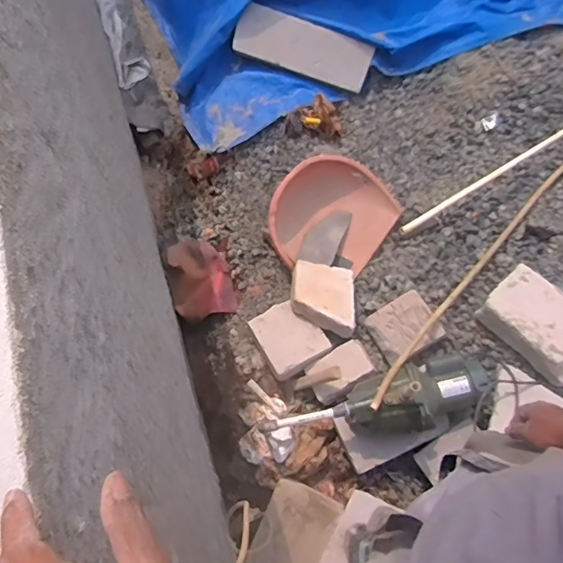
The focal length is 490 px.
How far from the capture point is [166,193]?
1986 millimetres

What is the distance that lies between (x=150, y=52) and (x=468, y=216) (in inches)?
59.57

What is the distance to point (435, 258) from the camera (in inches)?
59.96

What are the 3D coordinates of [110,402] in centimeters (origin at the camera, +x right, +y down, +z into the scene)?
(-18.4, 13.0, 52.3)

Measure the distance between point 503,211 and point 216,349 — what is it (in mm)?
1002

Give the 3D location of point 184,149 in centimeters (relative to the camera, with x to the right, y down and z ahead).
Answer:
(-40.1, -54.5, 201.4)

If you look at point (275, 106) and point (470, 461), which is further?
point (275, 106)

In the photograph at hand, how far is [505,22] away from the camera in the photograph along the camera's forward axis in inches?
69.17

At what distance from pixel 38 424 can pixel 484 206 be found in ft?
4.790

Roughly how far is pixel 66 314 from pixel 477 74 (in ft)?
5.593

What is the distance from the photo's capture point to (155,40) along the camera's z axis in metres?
2.113

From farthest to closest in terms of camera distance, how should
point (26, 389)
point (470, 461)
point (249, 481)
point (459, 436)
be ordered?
1. point (249, 481)
2. point (459, 436)
3. point (470, 461)
4. point (26, 389)

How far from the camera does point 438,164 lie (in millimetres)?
1669

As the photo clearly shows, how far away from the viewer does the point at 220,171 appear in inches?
72.29

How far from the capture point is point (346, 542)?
1.214 m

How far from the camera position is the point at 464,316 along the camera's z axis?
1.427 metres

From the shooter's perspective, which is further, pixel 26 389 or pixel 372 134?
pixel 372 134

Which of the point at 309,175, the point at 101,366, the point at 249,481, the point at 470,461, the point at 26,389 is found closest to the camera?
the point at 26,389

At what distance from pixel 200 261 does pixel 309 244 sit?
374mm

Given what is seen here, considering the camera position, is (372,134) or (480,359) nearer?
(480,359)

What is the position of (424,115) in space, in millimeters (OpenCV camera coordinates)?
(517, -600, 1759)

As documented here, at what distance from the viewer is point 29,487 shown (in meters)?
0.306

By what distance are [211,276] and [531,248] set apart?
3.292ft
